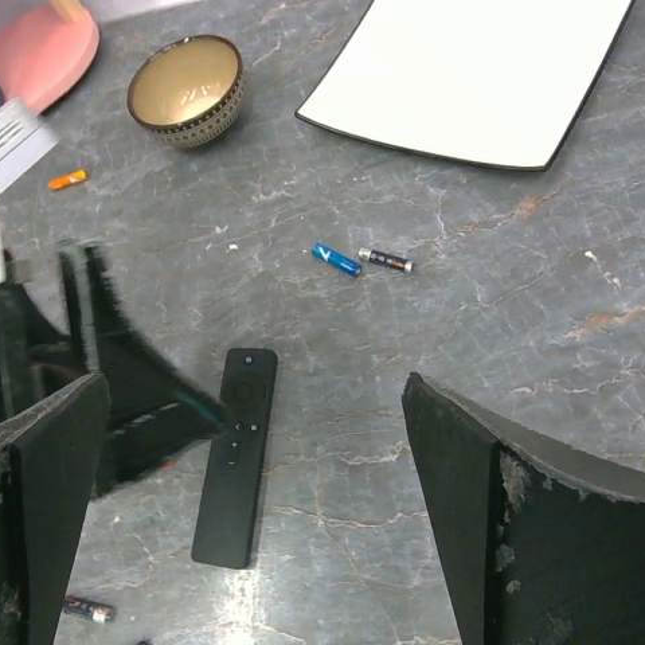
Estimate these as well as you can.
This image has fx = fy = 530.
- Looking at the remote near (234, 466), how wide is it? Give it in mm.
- 38 millimetres wide.
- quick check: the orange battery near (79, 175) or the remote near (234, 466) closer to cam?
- The remote is nearer.
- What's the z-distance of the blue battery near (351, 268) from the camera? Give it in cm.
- The depth is 40 centimetres.
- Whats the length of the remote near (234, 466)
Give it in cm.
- It's 15 centimetres long.
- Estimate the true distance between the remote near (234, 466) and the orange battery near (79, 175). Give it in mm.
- 355 millimetres or so.
